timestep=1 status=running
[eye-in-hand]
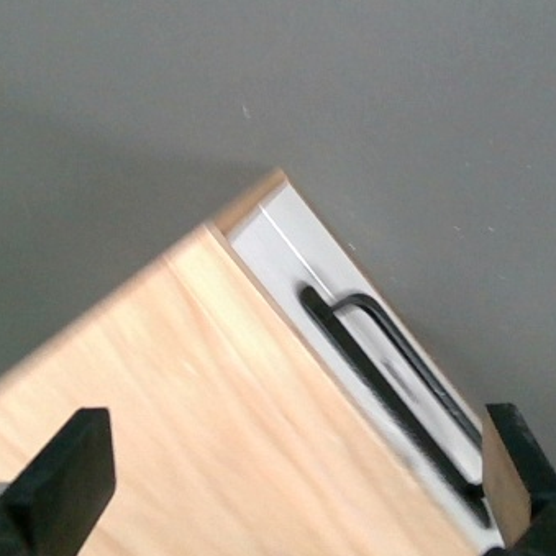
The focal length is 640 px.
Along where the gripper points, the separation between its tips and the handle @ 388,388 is 23.1 centimetres.
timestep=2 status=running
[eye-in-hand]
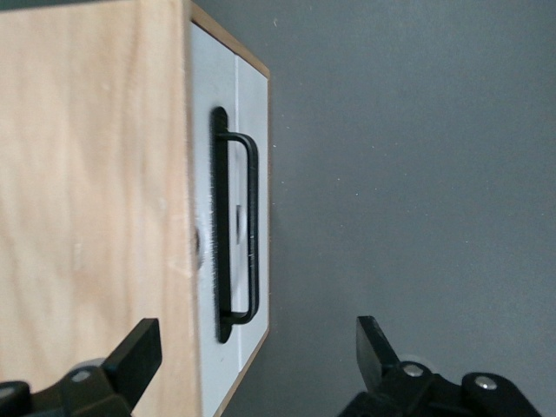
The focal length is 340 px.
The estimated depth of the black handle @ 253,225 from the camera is 28.0 centimetres.
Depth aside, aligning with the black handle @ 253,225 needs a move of 1.3 centimetres to the left and 4.0 centimetres up.
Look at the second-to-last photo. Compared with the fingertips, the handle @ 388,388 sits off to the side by 4.0 centimetres to the right.
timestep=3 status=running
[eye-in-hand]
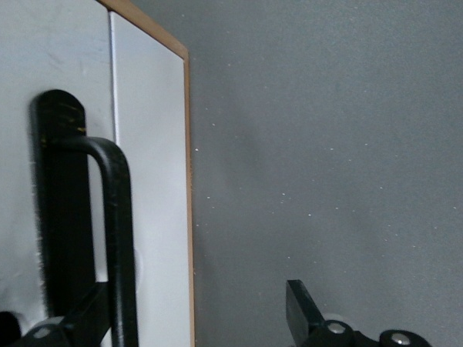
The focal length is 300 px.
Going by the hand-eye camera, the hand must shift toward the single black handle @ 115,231 up.
